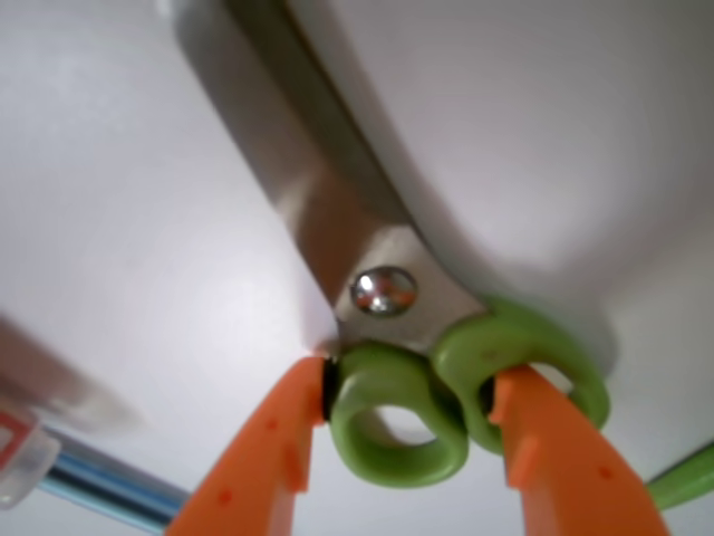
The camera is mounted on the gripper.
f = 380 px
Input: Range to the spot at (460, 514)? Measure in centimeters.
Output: 10
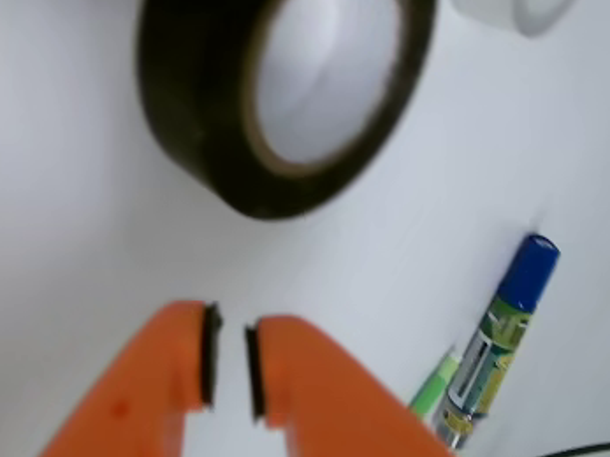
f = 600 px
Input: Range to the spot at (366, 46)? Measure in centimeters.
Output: 12
